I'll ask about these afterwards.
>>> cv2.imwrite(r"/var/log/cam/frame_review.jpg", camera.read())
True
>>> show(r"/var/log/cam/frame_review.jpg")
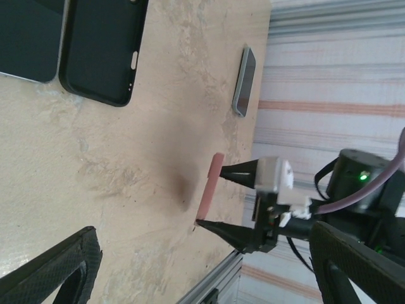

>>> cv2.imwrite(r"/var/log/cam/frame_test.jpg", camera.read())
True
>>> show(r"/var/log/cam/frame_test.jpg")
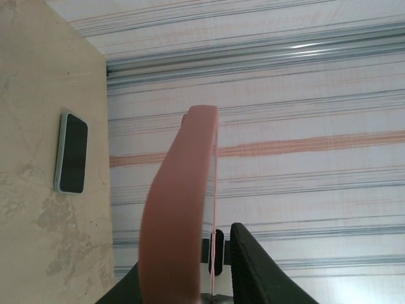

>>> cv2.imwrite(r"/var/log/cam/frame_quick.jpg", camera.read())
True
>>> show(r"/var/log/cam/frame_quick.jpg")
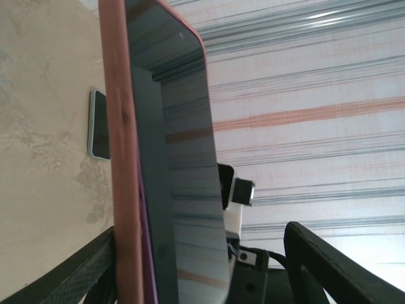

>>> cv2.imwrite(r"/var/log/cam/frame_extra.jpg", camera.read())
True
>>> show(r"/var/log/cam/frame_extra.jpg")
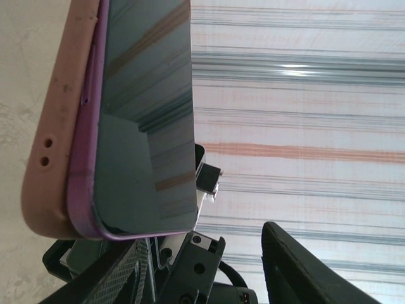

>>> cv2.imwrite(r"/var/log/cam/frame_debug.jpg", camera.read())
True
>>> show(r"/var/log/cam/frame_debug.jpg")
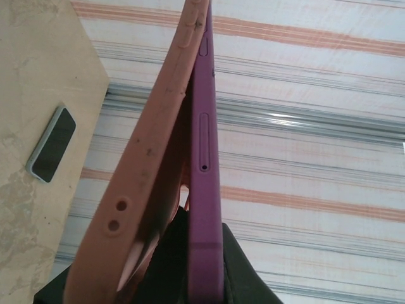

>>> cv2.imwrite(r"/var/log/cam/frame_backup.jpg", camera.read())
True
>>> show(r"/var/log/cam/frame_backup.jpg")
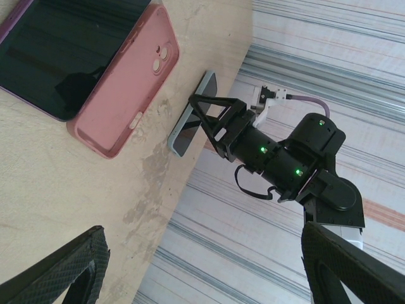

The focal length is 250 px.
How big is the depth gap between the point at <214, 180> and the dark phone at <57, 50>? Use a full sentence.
Seen from the camera, the point at <214, 180> lies further off than the dark phone at <57, 50> by about 46.7 centimetres.

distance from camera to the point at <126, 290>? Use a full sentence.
The estimated depth of the point at <126, 290> from the camera is 47.5 centimetres.

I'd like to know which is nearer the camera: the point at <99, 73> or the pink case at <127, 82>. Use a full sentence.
Of the point at <99, 73> and the pink case at <127, 82>, the camera is closer to the point at <99, 73>.

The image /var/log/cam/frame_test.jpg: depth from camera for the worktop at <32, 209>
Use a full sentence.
The worktop at <32, 209> sits 37.3 centimetres from the camera.

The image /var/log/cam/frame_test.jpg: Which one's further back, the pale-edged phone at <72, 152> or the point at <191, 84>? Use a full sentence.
Seen from the camera, of the pale-edged phone at <72, 152> and the point at <191, 84> the further one is the point at <191, 84>.

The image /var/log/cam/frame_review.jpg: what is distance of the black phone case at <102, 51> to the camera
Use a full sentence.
From the lens, the black phone case at <102, 51> is about 22.5 centimetres away.

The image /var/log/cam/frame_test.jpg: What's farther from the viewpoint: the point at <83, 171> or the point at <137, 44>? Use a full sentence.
Of the two, the point at <83, 171> and the point at <137, 44>, the farther is the point at <137, 44>.

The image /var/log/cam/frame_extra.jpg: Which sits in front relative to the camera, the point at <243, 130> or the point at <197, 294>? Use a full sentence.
Comparing how far the point at <243, 130> and the point at <197, 294> are from the camera, the nearer is the point at <197, 294>.

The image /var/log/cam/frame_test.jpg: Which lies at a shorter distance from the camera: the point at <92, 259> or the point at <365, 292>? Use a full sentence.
Of the point at <92, 259> and the point at <365, 292>, the lower depth value goes to the point at <92, 259>.

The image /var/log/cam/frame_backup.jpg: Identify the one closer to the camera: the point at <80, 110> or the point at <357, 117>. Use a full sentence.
Comparing the point at <80, 110> and the point at <357, 117>, the smaller distance from the camera belongs to the point at <80, 110>.

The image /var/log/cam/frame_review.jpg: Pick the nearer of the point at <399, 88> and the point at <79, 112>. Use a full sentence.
Between the point at <79, 112> and the point at <399, 88>, the nearer to the camera turns out to be the point at <79, 112>.

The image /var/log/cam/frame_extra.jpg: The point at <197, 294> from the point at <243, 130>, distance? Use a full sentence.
The vector from the point at <197, 294> to the point at <243, 130> has a length of 62.2 centimetres.

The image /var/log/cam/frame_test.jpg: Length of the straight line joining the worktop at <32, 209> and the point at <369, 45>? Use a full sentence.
The Euclidean distance from the worktop at <32, 209> to the point at <369, 45> measures 82.0 centimetres.

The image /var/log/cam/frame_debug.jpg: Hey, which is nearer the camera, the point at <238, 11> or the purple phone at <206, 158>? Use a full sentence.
Of the point at <238, 11> and the purple phone at <206, 158>, the one in front from the camera's view is the purple phone at <206, 158>.

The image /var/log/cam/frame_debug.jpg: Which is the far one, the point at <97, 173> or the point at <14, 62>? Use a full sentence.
In terms of distance to the camera, between the point at <97, 173> and the point at <14, 62> the larger belongs to the point at <97, 173>.

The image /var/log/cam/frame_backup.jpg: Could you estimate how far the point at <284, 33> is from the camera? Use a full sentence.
The point at <284, 33> appears at a camera distance of 54.3 centimetres.

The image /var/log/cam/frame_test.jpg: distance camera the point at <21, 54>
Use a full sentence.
The camera is separated from the point at <21, 54> by 37.7 centimetres.

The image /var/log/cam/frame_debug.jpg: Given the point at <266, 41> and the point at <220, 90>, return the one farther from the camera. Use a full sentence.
Ranking the point at <266, 41> and the point at <220, 90> by depth, the farther comes out as the point at <220, 90>.

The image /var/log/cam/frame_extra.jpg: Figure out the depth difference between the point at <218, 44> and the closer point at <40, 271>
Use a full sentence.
Measured from the camera, the point at <218, 44> sits behind the point at <40, 271> by 21.6 centimetres.

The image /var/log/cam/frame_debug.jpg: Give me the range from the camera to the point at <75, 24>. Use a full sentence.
The distance from the camera to the point at <75, 24> comes out to 51.8 centimetres.

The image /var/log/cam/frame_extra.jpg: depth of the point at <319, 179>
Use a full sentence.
Along the camera's viewing axis, the point at <319, 179> is 69.3 centimetres out.

